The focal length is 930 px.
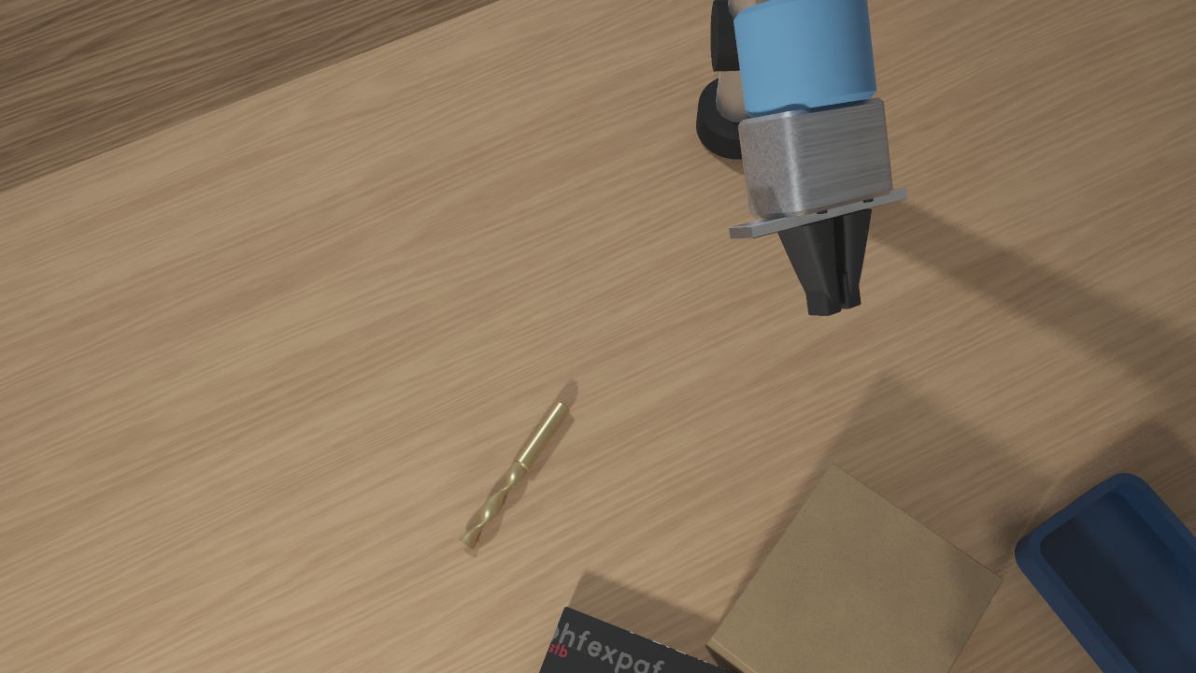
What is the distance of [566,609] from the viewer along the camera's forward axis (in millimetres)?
628

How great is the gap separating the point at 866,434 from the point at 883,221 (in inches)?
7.33

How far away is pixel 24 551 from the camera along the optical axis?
0.672m

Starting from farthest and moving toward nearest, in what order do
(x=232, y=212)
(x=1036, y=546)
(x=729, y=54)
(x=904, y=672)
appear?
(x=232, y=212)
(x=729, y=54)
(x=1036, y=546)
(x=904, y=672)

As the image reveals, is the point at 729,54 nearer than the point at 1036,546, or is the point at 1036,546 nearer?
the point at 1036,546

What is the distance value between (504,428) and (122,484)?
28.4cm

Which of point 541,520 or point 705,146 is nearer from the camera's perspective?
point 541,520

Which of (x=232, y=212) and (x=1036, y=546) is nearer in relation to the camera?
(x=1036, y=546)

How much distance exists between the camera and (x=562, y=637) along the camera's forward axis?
62.1 centimetres

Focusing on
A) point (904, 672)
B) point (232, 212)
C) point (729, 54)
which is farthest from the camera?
point (232, 212)

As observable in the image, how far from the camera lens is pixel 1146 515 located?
653 mm

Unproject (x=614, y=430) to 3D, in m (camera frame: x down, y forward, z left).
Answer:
(0.070, 0.698, -0.012)

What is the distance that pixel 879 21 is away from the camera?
0.853 metres

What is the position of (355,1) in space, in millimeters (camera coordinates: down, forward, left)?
(-632, 1763, 457)

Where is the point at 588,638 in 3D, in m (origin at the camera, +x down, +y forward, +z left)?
(0.200, 0.620, 0.007)

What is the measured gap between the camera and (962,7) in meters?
0.857

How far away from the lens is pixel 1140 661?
61.9 centimetres

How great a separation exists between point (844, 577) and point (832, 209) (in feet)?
0.878

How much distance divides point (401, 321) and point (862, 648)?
1.354ft

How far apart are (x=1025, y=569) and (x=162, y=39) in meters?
1.709

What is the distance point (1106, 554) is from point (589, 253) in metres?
0.436

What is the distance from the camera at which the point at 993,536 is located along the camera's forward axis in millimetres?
658

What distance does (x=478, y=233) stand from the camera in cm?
77.1
